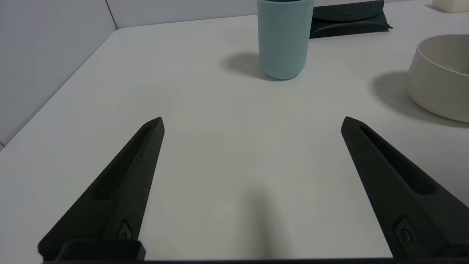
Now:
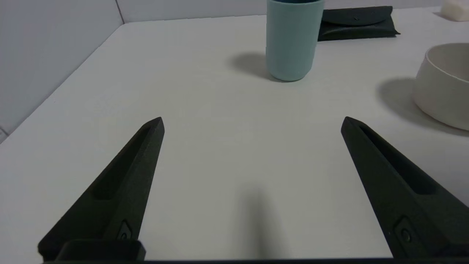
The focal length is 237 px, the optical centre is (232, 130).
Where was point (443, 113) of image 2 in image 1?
[437, 105]
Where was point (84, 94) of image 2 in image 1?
[79, 101]
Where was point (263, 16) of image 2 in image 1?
[254, 16]
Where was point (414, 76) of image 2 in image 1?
[406, 69]
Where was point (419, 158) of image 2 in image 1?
[414, 151]
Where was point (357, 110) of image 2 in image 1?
[353, 107]
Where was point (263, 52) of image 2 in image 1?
[256, 52]
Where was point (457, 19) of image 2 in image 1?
[449, 10]
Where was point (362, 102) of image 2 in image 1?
[357, 98]
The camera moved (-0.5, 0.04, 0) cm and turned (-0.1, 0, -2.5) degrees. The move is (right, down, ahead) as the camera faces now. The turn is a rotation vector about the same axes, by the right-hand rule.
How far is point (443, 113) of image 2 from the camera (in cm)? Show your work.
Same point in image 1: (437, 105)
Lens distortion: small
Without the rotation = (437, 105) rotated by (0.1, 0, 2.5) degrees = (438, 114)
Disparity in x = 438 - 443 = -5 px, too small to triangulate
Depth by eye ≈ 23.8 cm
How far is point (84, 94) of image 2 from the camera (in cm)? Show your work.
Same point in image 1: (79, 101)
Lens distortion: small
Without the rotation = (79, 101) rotated by (0.1, 0, 2.5) degrees = (80, 94)
Disparity in x = 80 - 84 = -4 px, too small to triangulate
Depth by eye ≈ 34.2 cm
